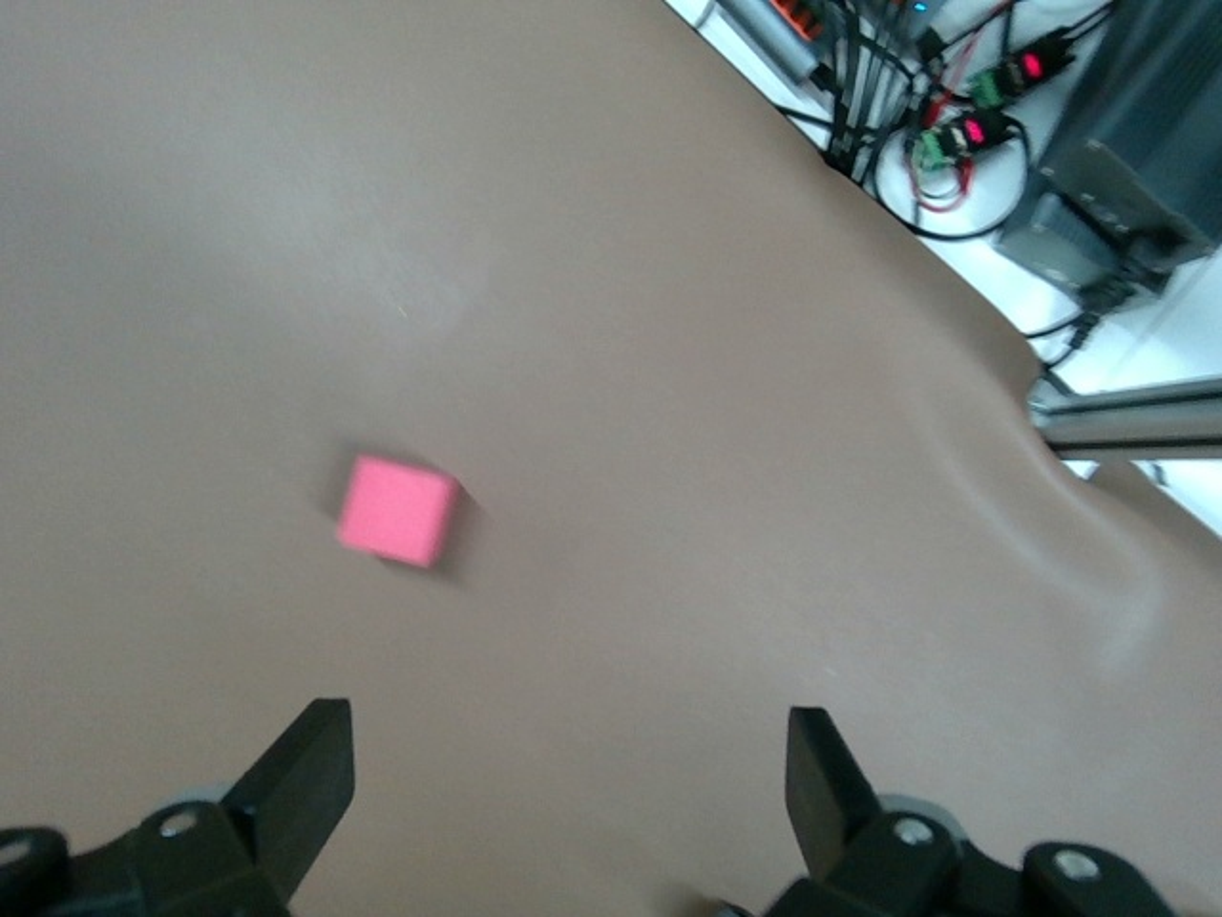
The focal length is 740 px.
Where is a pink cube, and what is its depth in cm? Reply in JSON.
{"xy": [396, 511], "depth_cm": 49.9}
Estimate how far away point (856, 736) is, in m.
0.589
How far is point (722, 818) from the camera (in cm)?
57.9
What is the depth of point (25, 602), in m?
0.533
